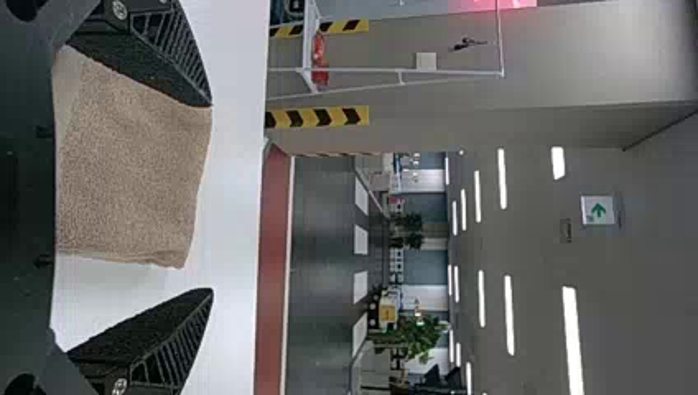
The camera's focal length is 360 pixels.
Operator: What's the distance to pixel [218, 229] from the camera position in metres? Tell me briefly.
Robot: Roughly 0.48 m from the viewpoint.
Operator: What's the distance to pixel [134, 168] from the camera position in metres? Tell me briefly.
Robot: Roughly 0.30 m from the viewpoint.
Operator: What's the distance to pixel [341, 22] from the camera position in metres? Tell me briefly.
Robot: Roughly 2.46 m from the viewpoint.
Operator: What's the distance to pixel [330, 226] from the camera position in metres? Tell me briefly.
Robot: Roughly 4.75 m from the viewpoint.
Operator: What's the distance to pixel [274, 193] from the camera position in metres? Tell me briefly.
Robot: Roughly 2.84 m from the viewpoint.
